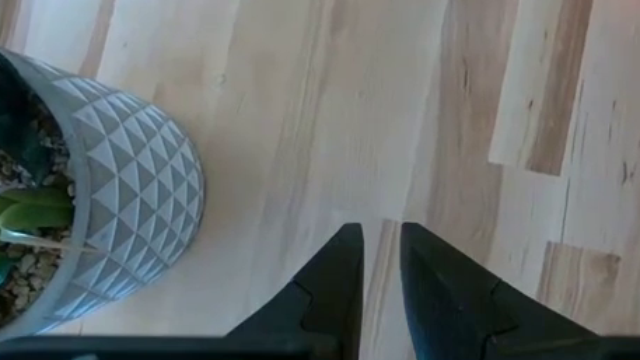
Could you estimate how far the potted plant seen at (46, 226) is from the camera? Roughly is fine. 18 cm.
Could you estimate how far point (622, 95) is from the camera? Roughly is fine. 27 cm.
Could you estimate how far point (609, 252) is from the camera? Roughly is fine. 26 cm.
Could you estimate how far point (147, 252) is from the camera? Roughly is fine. 23 cm.
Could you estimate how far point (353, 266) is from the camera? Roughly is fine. 8 cm.
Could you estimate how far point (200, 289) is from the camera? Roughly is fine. 30 cm.
